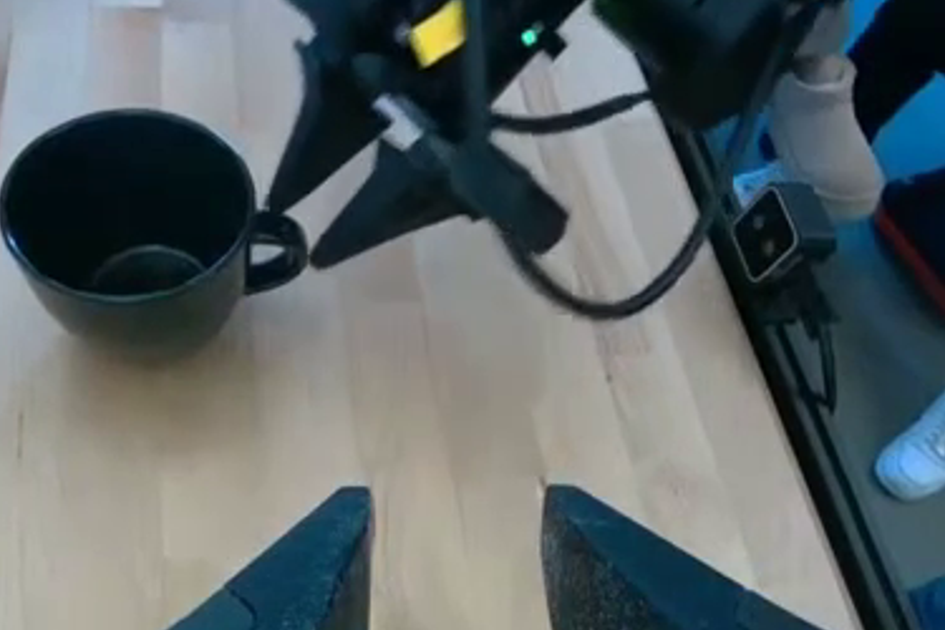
If you swept your gaze across the photo from one side edge to the other, which edge, left or right, should you start from to reach the handle seen at x=278, y=230 as late as possible? Return JSON.
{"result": "right"}
Which way should the black-inside mug seen at x=137, y=225 slide to get closer to the centre of the photo, right or left? Return JSON.
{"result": "right"}
To approach the black-inside mug seen at x=137, y=225, should a gripper at the image's centre head right or left in the picture? Return JSON.
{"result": "left"}
